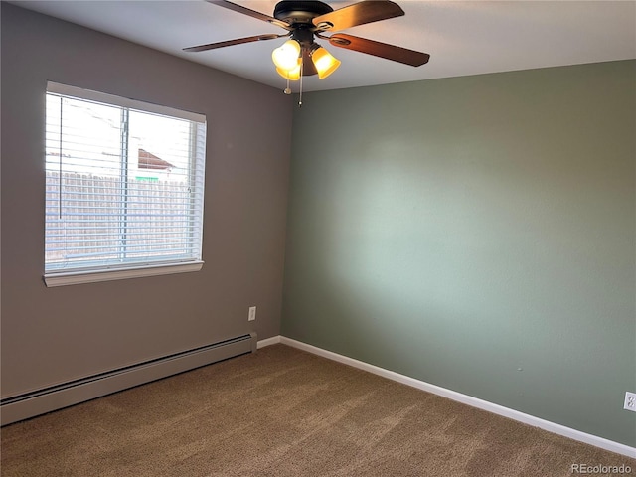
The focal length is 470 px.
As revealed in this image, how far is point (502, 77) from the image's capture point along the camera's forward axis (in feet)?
10.1

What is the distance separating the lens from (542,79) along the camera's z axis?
9.58 ft

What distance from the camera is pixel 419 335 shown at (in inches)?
138

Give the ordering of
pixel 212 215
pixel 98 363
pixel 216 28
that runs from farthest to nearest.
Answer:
pixel 212 215
pixel 98 363
pixel 216 28

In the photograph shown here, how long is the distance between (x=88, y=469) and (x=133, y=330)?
1.06 m

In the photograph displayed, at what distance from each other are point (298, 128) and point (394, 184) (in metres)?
1.07

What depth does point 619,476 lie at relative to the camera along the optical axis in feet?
8.31

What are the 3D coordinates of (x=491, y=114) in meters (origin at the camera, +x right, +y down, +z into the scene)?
(1.14, -0.81, 3.12)

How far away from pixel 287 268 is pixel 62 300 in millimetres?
1919

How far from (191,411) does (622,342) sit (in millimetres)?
2583

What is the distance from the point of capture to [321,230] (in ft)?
13.2

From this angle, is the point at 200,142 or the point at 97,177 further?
the point at 200,142

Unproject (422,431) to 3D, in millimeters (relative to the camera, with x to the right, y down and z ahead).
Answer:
(631, 1164, 2859)

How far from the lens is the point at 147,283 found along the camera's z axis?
10.7 ft

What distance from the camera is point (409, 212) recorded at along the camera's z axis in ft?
11.5

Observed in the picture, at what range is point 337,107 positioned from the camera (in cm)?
387

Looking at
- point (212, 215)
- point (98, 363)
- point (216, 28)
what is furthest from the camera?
point (212, 215)

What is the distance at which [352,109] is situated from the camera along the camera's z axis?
3.78 m

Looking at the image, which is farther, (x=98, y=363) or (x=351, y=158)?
(x=351, y=158)

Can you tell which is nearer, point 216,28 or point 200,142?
point 216,28

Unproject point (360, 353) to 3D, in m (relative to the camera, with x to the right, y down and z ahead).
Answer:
(0.34, 0.93, 3.84)

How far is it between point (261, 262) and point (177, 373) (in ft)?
3.70

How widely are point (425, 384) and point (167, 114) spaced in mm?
2647
